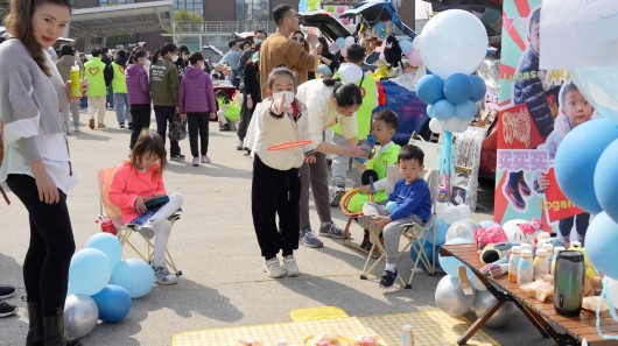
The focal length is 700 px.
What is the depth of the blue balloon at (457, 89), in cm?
571.9
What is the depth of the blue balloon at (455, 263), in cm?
429.3
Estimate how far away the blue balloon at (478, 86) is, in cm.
583.2
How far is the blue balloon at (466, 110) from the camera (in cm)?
575.4
